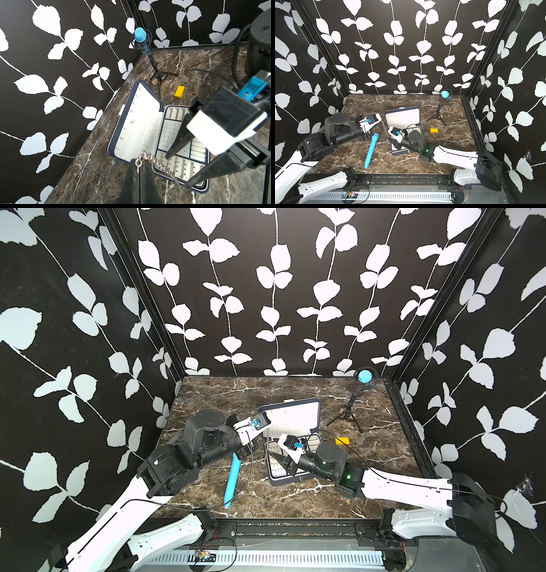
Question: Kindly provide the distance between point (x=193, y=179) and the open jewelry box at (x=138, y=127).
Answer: about 23.8 cm

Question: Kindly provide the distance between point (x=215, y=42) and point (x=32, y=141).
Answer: about 106.7 cm

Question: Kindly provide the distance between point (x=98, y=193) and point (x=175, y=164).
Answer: about 35.2 cm

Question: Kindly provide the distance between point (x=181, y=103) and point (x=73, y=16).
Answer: about 62.7 cm

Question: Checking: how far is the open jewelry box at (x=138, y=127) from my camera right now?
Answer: about 38.1 cm

